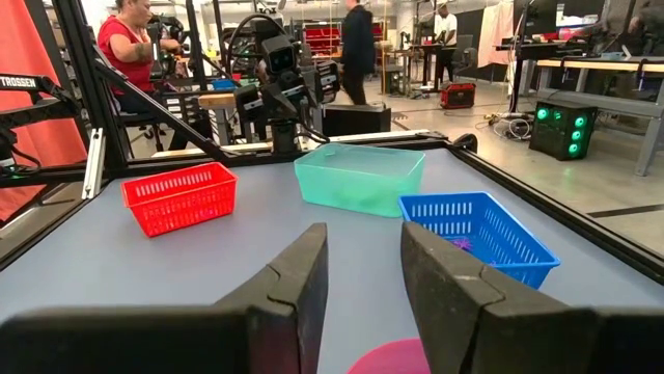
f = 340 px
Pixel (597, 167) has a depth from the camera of 2672 mm.
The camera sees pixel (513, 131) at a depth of 3477 mm.
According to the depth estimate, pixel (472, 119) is 3503 mm from the camera.
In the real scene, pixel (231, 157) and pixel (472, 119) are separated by 3297 mm, point to point.
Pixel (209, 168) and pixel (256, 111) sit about 125 mm from each other.
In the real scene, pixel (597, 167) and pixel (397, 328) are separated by 3151 mm, point to point.
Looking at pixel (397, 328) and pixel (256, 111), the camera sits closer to pixel (397, 328).
